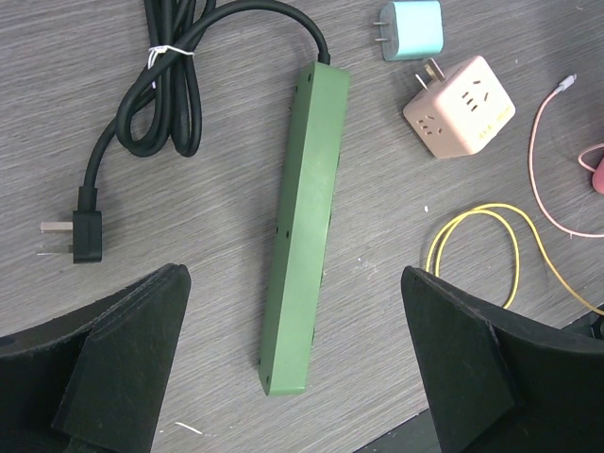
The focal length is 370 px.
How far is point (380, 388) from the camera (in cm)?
34.9
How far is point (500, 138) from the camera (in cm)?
36.1
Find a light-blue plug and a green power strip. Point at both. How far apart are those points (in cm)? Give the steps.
Light-blue plug: pixel (410, 24), depth: about 29.3 cm
Green power strip: pixel (322, 90), depth: about 26.0 cm
Difference in the image plane: about 9.8 cm
Depth difference = 29.3 - 26.0 = 3.3 cm
Total distance = sqrt(difference in the image plane^2 + depth difference^2) = sqrt(9.8^2 + 3.3^2) = 10.3 cm
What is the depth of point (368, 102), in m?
0.319
